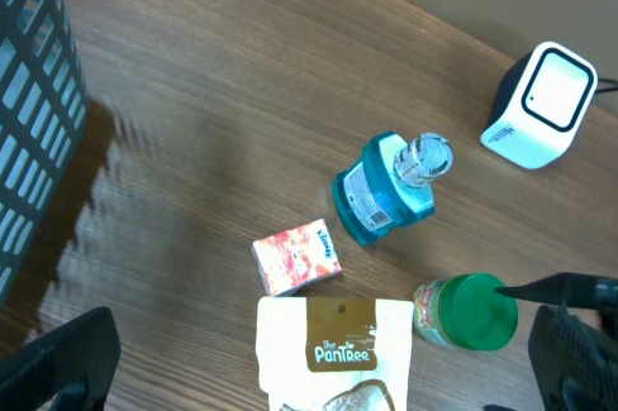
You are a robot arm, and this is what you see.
Input: Could you work out how far sideways the hand needs to shift to line up with the blue mouthwash bottle?
A. left by 1.7 inches
B. right by 1.7 inches
Output: B
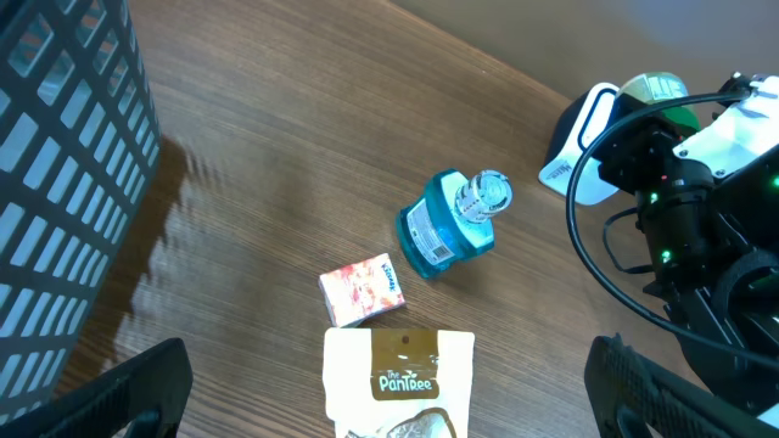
Input: Could you work out how far sideways the hand needs to shift to line up with the blue mouthwash bottle?
A. left by 1.7 inches
B. right by 1.7 inches
Output: B
